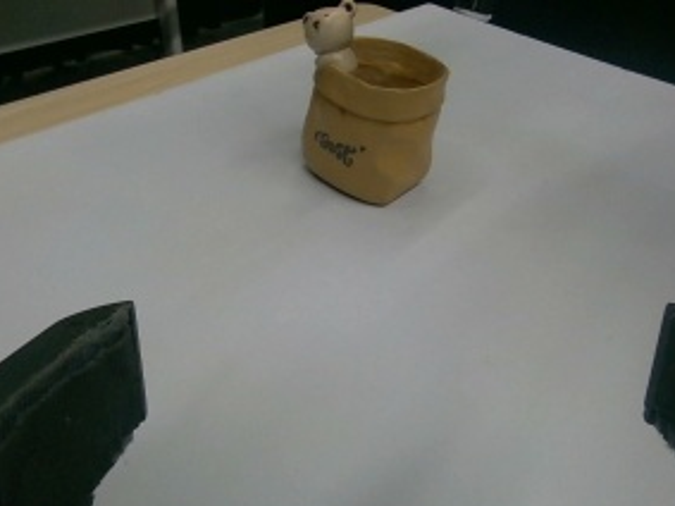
### need width of the small tan pot
[millimetres]
I'd estimate 75 mm.

### How far is the small tan pot from me, looking through this camera? [millimetres]
The small tan pot sits about 281 mm away.

